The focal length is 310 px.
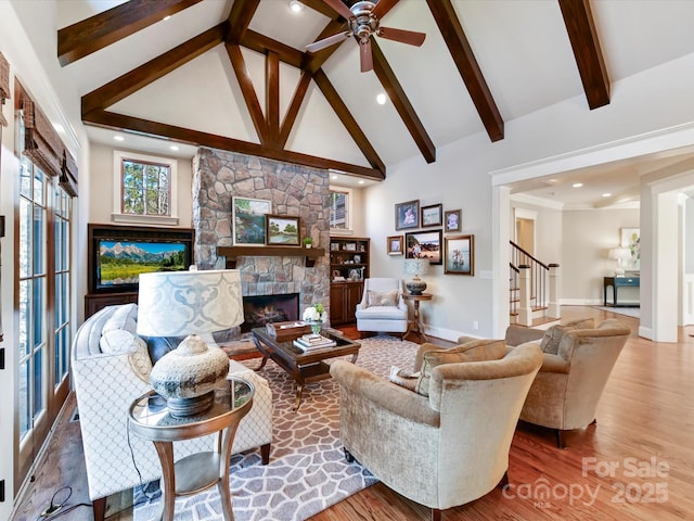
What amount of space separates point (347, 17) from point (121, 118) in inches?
126

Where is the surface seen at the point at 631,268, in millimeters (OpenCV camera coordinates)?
(7563, 216, 8172)

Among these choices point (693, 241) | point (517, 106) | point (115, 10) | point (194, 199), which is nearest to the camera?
point (115, 10)

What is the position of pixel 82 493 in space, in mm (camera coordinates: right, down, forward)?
(-1545, 1361, 1800)

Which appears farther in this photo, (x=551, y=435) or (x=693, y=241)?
(x=693, y=241)

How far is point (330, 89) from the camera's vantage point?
18.4ft

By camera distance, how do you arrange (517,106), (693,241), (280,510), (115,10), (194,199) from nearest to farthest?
(280,510) → (115,10) → (517,106) → (194,199) → (693,241)

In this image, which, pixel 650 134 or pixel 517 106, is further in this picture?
pixel 517 106

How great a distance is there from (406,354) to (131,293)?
4.04m

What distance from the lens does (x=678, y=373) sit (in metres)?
3.50

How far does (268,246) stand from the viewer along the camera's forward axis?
520 cm

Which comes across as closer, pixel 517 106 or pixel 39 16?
pixel 39 16

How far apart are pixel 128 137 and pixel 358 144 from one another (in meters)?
3.89

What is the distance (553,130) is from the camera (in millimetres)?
3912

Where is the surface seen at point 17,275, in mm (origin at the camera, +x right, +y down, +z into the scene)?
(-1874, 83, 1751)

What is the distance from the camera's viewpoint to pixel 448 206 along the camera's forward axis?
17.2 feet

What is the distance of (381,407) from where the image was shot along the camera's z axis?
1.67m

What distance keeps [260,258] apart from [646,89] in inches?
209

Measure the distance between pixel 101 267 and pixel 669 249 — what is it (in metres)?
8.70

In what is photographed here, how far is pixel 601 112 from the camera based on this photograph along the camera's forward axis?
3500 mm

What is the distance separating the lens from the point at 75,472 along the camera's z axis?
1970mm

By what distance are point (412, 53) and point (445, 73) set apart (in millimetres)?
539

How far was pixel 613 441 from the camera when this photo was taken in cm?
226
